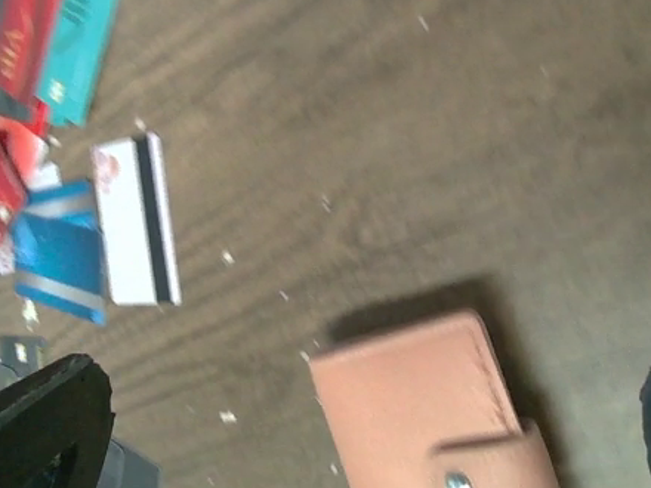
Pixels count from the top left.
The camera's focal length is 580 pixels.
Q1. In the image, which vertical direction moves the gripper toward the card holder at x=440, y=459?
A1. down

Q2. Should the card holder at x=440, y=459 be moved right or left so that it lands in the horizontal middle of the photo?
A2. left

